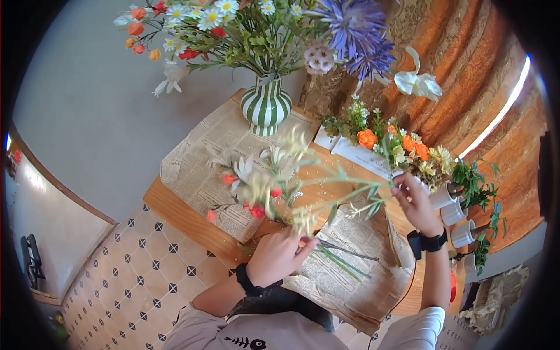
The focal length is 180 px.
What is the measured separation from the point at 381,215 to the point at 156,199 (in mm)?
656

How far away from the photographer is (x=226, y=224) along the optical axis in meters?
0.415

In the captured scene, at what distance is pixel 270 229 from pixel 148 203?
367 millimetres

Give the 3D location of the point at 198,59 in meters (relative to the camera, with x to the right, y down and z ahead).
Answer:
(-0.172, -0.245, 0.287)

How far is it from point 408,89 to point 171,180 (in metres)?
0.596

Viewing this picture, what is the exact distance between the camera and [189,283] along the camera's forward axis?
3.046 feet

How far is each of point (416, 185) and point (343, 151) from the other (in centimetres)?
30.2

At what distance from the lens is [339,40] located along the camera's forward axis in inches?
4.97

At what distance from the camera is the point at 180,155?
0.471m

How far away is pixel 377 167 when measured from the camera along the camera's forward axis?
547 millimetres

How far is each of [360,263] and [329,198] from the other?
21.1 cm

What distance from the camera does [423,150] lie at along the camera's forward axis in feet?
1.423

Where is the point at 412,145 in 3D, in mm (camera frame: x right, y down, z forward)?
(409, -97, 438)

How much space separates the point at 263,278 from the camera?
0.912ft

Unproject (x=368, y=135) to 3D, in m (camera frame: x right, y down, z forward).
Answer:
(0.261, -0.120, 0.476)

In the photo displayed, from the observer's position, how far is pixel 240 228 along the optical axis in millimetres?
415

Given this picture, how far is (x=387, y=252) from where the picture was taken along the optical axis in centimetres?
42.9

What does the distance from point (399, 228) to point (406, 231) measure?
0.036 m
